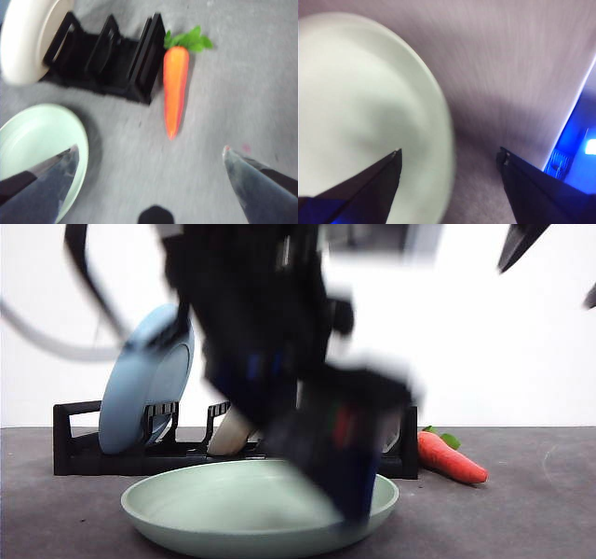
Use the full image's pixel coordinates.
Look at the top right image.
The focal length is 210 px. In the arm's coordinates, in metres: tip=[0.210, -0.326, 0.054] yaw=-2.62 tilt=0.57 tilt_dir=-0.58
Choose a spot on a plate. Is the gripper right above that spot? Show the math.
Plate: pixel (358, 112)
Where the gripper would land: (464, 152)
Gap right in the image ≈ -0.096 m
Gap up in the image ≈ 0.036 m
Image right, in the arm's axes = (cos(yaw), sin(yaw)) = (cos(-2.62), sin(-2.62)) = (-0.867, -0.498)
Image up, in the arm's axes = (-sin(yaw), cos(yaw)) = (0.498, -0.867)
Move = gap right * image right + gap up * image up = -0.096 * (-0.867, -0.498) + 0.036 * (0.498, -0.867) = (0.101, 0.017) m
New position = tip + move = (0.210, -0.326) + (0.101, 0.017) = (0.311, -0.309) m
Distance to move = sqrt(0.101^2 + 0.017^2) = 0.102 m
Lined up (within 0.02 m)? 0.102 >= 0.02, so no
